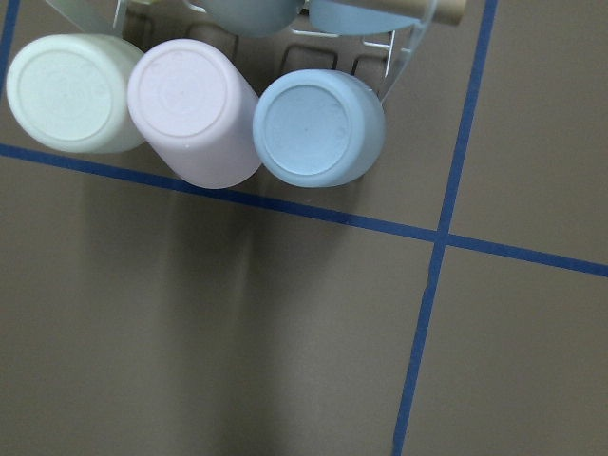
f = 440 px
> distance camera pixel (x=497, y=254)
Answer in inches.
about 14.8 inches
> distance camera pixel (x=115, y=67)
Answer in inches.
about 8.6 inches
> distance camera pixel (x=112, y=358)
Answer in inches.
about 15.0 inches
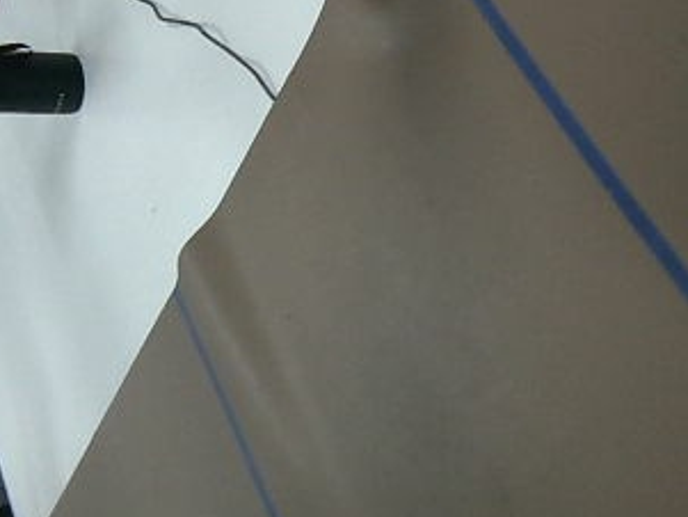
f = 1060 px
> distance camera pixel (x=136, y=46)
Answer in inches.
about 44.5 inches
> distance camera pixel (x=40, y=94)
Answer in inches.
about 48.0 inches
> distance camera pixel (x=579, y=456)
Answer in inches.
about 20.7 inches
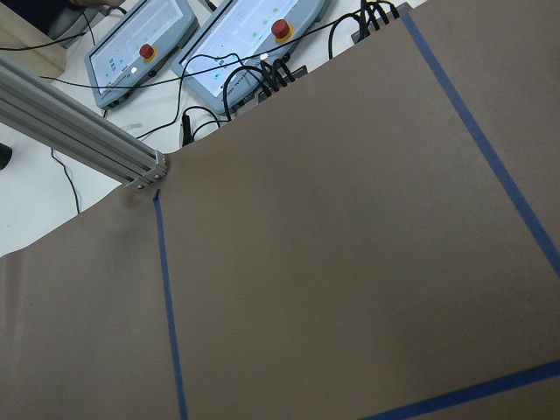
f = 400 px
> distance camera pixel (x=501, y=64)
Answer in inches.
about 15.9 inches
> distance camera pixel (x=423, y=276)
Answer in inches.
about 14.6 inches
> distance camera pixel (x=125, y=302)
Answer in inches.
about 21.4 inches
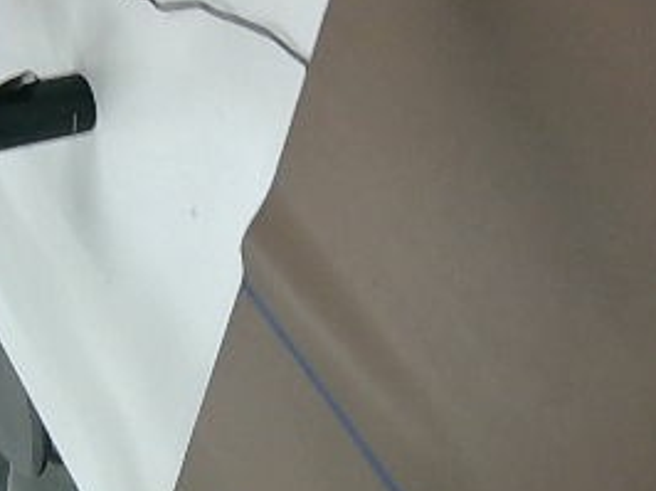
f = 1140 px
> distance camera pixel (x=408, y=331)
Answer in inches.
about 27.9 inches
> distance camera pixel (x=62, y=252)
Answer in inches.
about 55.8 inches
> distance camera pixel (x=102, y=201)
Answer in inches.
about 50.6 inches
